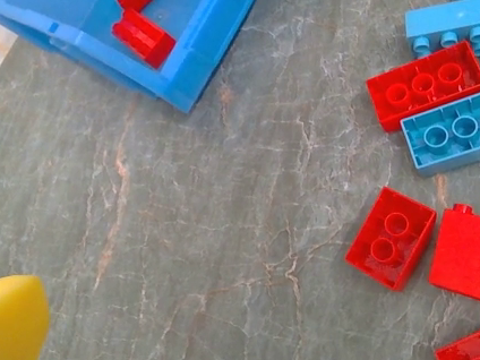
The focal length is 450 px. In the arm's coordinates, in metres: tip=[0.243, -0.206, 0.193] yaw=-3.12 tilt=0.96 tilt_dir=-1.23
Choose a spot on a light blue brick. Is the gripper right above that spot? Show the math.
Light blue brick: pixel (476, 128)
Going straight down, the gripper lands at: (410, 321)
Gap right in the image ≈ 0.053 m
Gap up in the image ≈ 0.095 m
Image right, in the arm's axes = (cos(yaw), sin(yaw)) = (cos(-3.12), sin(-3.12)) = (-1.000, -0.022)
Image up, in the arm's axes = (-sin(yaw), cos(yaw)) = (0.022, -1.000)
Move = gap right · image right + gap up · image up = 0.053 · (-1.000, -0.022) + 0.095 · (0.022, -1.000) = (-0.051, -0.096) m
New position = tip + move = (0.243, -0.206) + (-0.051, -0.096) = (0.192, -0.302) m
Length of the move = √((-0.051)² + (-0.096)²) = 0.109 m
Lined up (within 0.02 m)? 0.109 ≥ 0.02, so no
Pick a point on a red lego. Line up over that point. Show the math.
Red lego: pixel (391, 243)
Going straight down, the gripper lands at: (410, 321)
Gap right in the image ≈ -0.001 m
Gap up in the image ≈ 0.038 m
Image right, in the arm's axes = (cos(yaw), sin(yaw)) = (cos(-3.12), sin(-3.12)) = (-1.000, -0.022)
Image up, in the arm's axes = (-sin(yaw), cos(yaw)) = (0.022, -1.000)
Move = gap right · image right + gap up · image up = -0.001 · (-1.000, -0.022) + 0.038 · (0.022, -1.000) = (0.002, -0.038) m
New position = tip + move = (0.243, -0.206) + (0.002, -0.038) = (0.245, -0.244) m
Length of the move = √(0.002² + (-0.038)²) = 0.038 m
Lined up before moving (within 0.02 m)? 0.038 ≥ 0.02, so no
